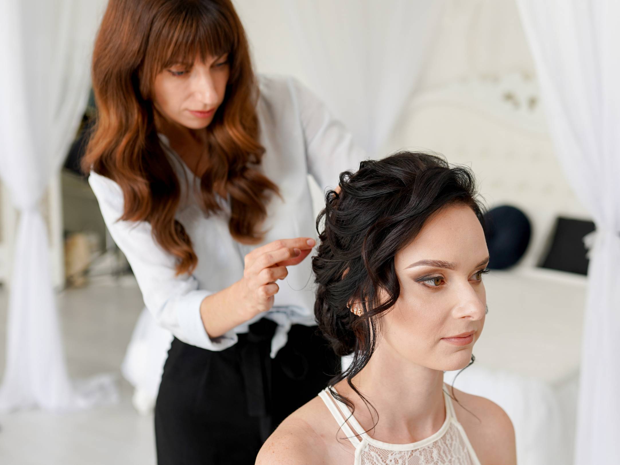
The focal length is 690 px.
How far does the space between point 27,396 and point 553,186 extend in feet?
9.89

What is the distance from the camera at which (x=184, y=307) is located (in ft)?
4.29

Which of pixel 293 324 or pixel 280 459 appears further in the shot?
pixel 293 324

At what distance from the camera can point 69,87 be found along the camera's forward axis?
324cm

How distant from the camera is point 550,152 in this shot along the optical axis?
156 inches

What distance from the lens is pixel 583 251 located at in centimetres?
367

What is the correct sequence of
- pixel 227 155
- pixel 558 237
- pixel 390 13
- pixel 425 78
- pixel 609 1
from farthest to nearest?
pixel 425 78 → pixel 558 237 → pixel 390 13 → pixel 609 1 → pixel 227 155

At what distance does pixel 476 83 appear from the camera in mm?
4239

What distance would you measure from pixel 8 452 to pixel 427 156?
2.54 meters

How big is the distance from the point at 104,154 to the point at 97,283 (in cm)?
447

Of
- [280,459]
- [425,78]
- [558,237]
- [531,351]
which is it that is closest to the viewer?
[280,459]

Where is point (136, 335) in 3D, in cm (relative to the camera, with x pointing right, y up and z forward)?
(-84, -50, 337)

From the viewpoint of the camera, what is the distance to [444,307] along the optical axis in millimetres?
1004

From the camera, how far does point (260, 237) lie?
144 centimetres

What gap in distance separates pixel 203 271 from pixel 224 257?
5 cm

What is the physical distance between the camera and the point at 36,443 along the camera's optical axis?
118 inches

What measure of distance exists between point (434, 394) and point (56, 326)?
2.54 m

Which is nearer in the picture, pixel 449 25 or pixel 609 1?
pixel 609 1

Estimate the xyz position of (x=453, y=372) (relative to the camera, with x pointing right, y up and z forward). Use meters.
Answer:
(0.46, -0.45, 2.18)

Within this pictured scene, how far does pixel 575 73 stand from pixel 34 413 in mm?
2787

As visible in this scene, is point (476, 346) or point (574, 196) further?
point (574, 196)

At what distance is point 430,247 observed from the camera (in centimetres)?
101

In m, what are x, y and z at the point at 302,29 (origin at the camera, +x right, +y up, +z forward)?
(-0.03, 0.88, 2.99)
